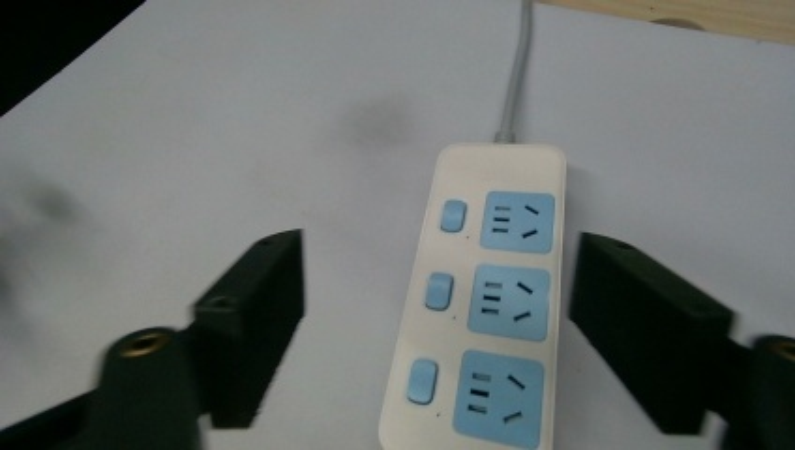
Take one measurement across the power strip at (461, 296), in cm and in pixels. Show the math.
True span: about 6.8 cm
Edge pixels: (407, 294), (556, 302)
Span in pixels = sqrt((556 - 407)^2 + (302 - 294)^2) = 149 px
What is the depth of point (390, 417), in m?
0.174
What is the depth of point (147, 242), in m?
0.301
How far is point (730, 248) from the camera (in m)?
0.198
